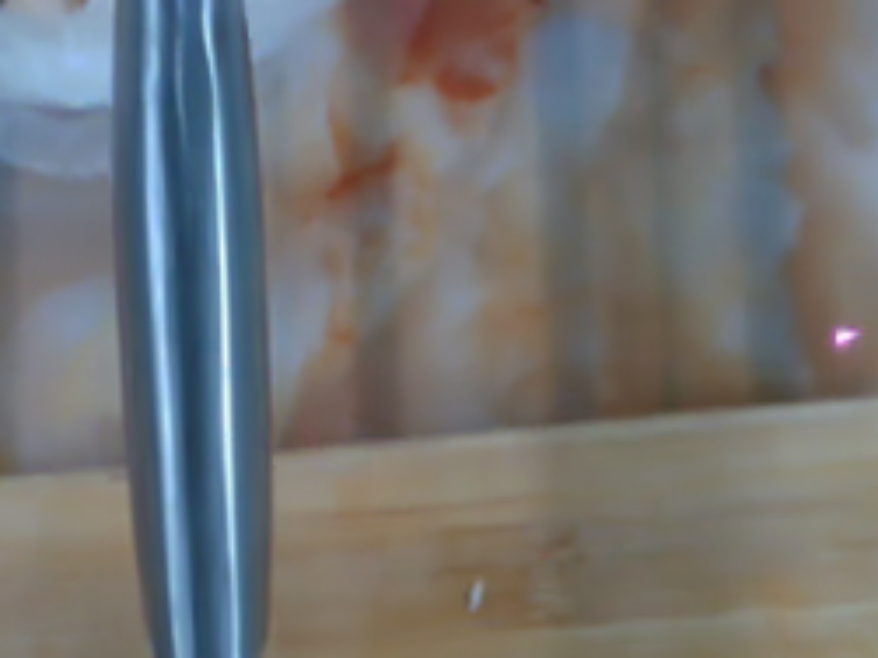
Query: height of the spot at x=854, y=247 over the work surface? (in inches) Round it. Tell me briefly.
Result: Measured up from the work surface, the spot at x=854, y=247 is at 0 in.
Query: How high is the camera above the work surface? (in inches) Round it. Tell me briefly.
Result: The lens's height over the work surface is 13 in.
